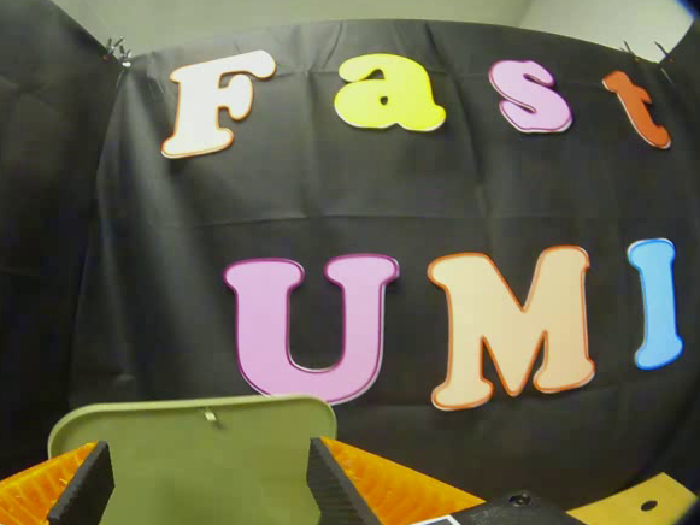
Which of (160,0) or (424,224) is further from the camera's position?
(160,0)

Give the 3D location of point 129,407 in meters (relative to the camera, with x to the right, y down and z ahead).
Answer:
(-0.110, 0.090, 0.162)

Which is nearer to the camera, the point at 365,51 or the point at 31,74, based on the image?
the point at 31,74

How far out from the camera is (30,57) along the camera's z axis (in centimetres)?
42.3

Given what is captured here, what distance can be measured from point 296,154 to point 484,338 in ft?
1.70

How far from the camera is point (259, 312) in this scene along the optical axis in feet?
2.17

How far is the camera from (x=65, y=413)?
1.749 ft

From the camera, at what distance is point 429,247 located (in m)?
0.67

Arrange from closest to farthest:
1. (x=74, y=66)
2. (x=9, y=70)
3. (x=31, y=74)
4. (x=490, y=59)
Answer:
(x=9, y=70) < (x=31, y=74) < (x=74, y=66) < (x=490, y=59)

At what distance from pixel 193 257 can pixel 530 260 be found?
0.64 m

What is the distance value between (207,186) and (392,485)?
2.366 feet

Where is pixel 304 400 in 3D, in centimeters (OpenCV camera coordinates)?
(-2.4, 9.9, 22.7)

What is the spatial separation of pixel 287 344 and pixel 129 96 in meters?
0.78

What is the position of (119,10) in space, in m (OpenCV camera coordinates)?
(-0.583, -0.887, 0.748)

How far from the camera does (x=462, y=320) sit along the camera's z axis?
0.64m

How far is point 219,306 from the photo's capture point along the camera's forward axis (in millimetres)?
666

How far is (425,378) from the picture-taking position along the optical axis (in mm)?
629

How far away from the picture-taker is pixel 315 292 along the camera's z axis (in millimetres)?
662

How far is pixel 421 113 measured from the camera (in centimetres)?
73.5

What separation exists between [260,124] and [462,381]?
67.9 cm

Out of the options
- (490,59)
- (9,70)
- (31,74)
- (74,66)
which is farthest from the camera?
(490,59)

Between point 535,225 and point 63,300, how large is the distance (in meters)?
0.92

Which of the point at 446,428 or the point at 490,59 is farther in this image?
the point at 490,59
